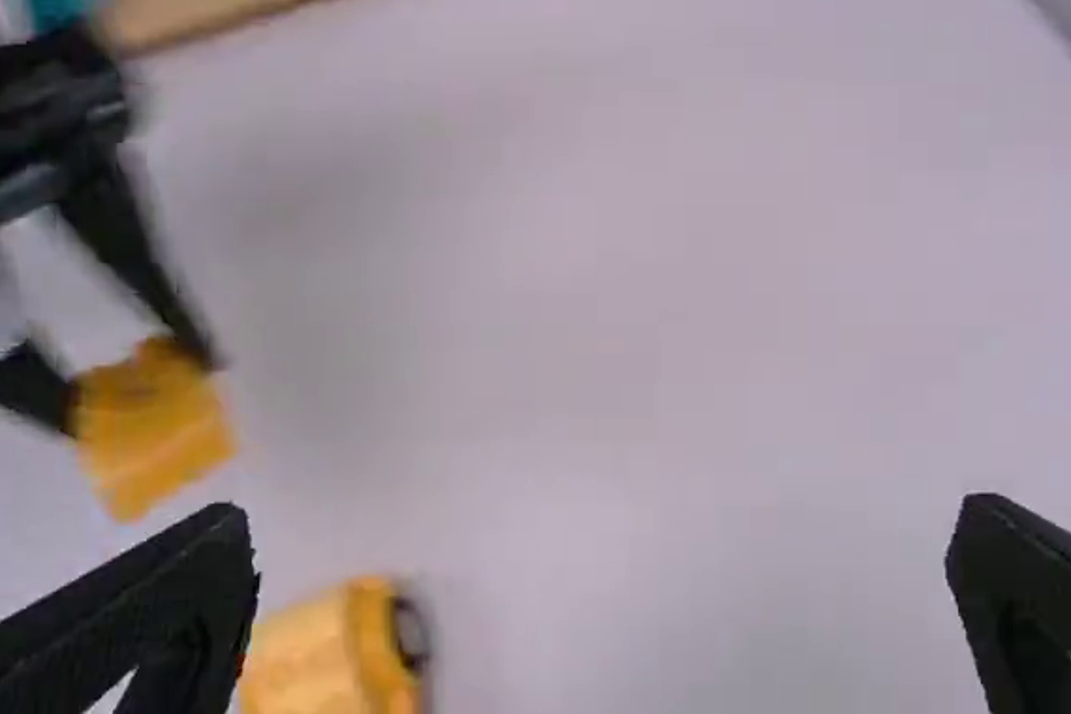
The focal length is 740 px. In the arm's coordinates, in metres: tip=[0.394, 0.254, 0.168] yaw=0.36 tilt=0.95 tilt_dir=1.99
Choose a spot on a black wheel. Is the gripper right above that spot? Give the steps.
Black wheel: pixel (412, 637)
Where the gripper would land: (653, 622)
Offset right in the picture: about -0.088 m
Offset up in the picture: about -0.006 m
Picture right, in the arm's axes = (cos(yaw), sin(yaw)) = (cos(0.36), sin(0.36)) = (0.936, 0.352)
Picture up, in the arm's axes = (-sin(yaw), cos(yaw)) = (-0.352, 0.936)
Move = offset right * picture right + offset up * picture up = -0.088 * (0.936, 0.352) + (-0.006) * (-0.352, 0.936) = (-0.080, -0.037) m
Target = tip + move = (0.394, 0.254) + (-0.080, -0.037) = (0.314, 0.217) m
Length of the move = sqrt((-0.080)^2 + (-0.037)^2) = 0.088 m
Lined up (within 0.02 m)? 0.088 >= 0.02, so no
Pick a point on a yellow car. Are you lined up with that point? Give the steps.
Yellow car: pixel (344, 652)
Where the gripper would land: (653, 622)
Offset right in the picture: about -0.102 m
Offset up in the picture: about -0.011 m
Picture right, in the arm's axes = (cos(yaw), sin(yaw)) = (cos(0.36), sin(0.36)) = (0.936, 0.352)
Picture up, in the arm's axes = (-sin(yaw), cos(yaw)) = (-0.352, 0.936)
Move = offset right * picture right + offset up * picture up = -0.102 * (0.936, 0.352) + (-0.011) * (-0.352, 0.936) = (-0.092, -0.046) m
Target = tip + move = (0.394, 0.254) + (-0.092, -0.046) = (0.302, 0.208) m
Length of the move = sqrt((-0.092)^2 + (-0.046)^2) = 0.103 m
Lined up (within 0.02 m)? 0.103 >= 0.02, so no
